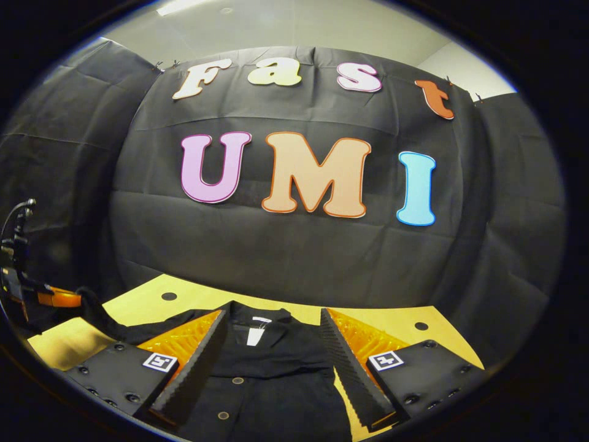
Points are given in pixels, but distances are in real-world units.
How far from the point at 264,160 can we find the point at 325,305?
0.644 meters

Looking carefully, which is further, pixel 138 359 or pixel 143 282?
pixel 143 282

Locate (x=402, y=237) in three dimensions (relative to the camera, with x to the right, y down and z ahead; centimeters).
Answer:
(39.8, 5.6, 66.7)

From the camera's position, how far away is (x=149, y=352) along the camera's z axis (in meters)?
0.053

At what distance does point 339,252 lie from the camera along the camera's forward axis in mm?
685

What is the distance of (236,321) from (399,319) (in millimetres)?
548

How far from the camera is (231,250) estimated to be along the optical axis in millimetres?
716

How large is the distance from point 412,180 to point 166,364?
823mm

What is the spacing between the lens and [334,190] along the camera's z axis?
678 millimetres

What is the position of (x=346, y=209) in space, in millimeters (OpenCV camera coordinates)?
(178, -47, 678)

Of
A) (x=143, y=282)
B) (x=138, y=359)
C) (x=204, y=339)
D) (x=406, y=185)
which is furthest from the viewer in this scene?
(x=143, y=282)

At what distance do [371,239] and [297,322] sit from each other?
40.1 cm

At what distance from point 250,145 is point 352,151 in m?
0.368

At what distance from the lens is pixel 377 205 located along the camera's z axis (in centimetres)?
67.0

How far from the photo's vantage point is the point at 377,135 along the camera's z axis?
2.164 feet

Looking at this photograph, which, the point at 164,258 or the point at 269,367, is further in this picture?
the point at 164,258

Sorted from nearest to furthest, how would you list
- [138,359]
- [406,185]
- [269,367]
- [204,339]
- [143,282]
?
[138,359]
[204,339]
[269,367]
[406,185]
[143,282]

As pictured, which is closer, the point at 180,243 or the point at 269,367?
the point at 269,367

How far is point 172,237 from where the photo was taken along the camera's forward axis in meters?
0.733

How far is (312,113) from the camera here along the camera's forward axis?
67.4 cm

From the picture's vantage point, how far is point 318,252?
0.691m

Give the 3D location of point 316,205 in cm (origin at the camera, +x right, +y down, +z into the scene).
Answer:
(7.5, -6.0, 68.5)

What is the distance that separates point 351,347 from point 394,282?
2.353 feet
